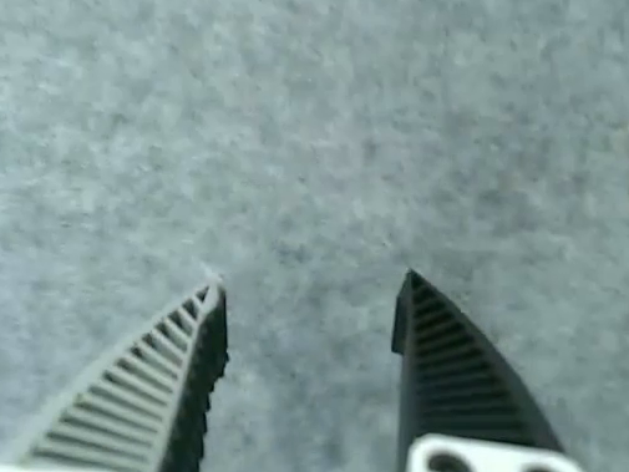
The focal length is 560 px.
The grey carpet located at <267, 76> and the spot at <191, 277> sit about 7.9 cm from each other.
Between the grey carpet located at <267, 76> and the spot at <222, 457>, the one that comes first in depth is the spot at <222, 457>.
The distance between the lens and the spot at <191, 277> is 18.2 cm.
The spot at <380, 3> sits 21.5 cm from the camera.
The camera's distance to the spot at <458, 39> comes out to 21.3 cm.
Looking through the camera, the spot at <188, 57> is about 20.5 cm away.
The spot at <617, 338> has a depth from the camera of 18.5 cm.
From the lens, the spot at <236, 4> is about 21.3 cm away.
